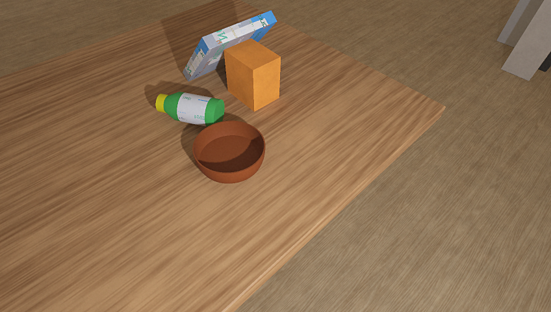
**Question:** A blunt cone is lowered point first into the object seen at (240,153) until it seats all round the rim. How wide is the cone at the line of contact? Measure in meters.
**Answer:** 0.101

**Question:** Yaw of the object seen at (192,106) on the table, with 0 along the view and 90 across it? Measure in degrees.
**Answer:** 77

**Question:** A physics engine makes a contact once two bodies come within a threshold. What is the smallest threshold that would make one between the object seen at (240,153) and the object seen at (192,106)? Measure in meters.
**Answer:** 0.006

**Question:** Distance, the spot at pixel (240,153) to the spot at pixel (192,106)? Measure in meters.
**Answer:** 0.104

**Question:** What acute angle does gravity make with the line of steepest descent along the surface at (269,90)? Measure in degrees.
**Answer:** 0

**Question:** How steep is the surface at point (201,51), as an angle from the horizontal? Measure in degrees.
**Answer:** 90

